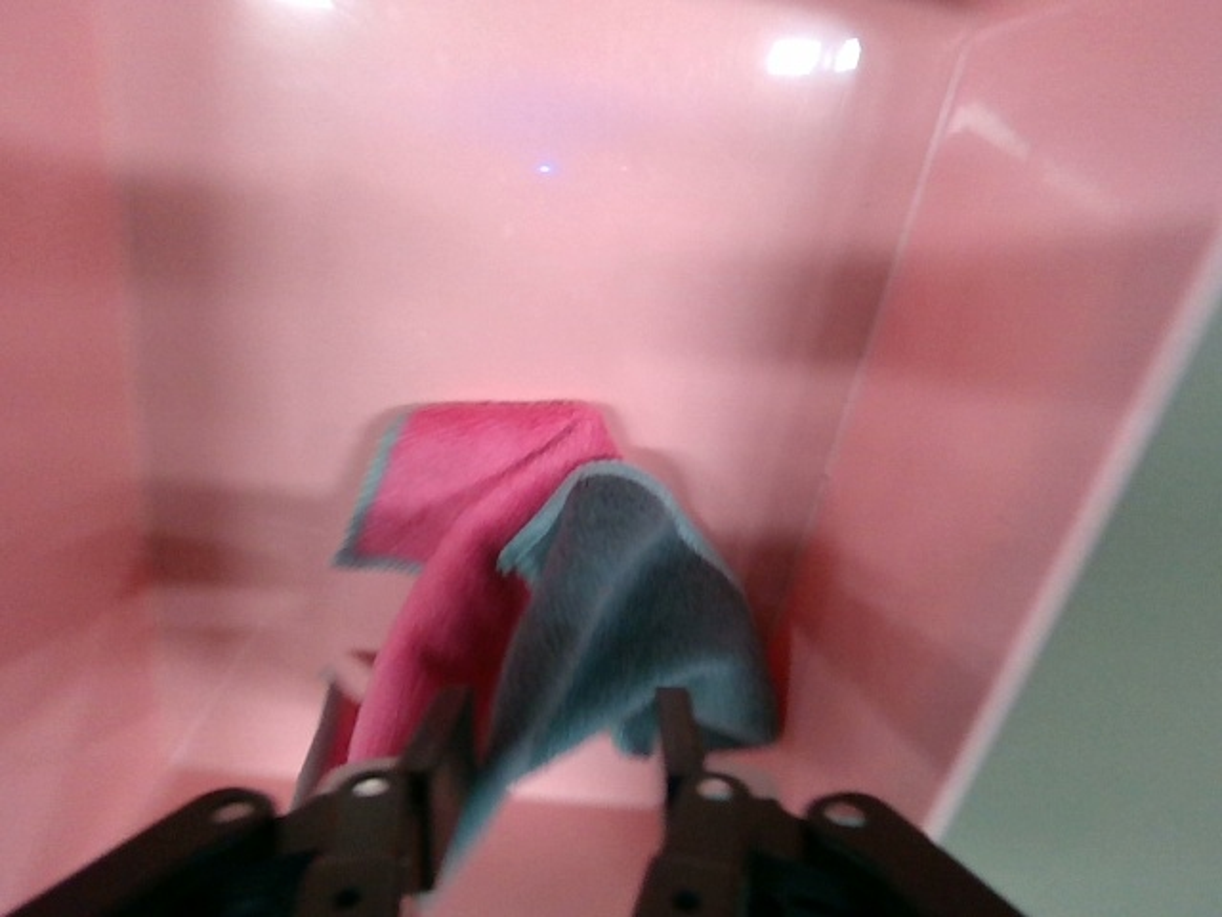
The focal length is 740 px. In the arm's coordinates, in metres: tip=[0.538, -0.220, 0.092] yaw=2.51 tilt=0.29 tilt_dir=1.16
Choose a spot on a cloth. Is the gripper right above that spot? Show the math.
Cloth: pixel (556, 595)
Spot straight below the gripper: (566, 711)
Error right in the image ≈ -0.002 m
Error up in the image ≈ 0.017 m
Image right, in the arm's axes = (cos(yaw), sin(yaw)) = (cos(2.51), sin(2.51)) = (-0.807, 0.590)
Image up, in the arm's axes = (-sin(yaw), cos(yaw)) = (-0.590, -0.807)
Move = error right * image right + error up * image up = -0.002 * (-0.807, 0.590) + 0.017 * (-0.590, -0.807) = (-0.008, -0.015) m
New position = tip + move = (0.538, -0.220) + (-0.008, -0.015) = (0.530, -0.235) m
Distance to move = sqrt((-0.008)^2 + (-0.015)^2) = 0.017 m
Lined up (within 0.02 m)? 0.017 < 0.02, so yes
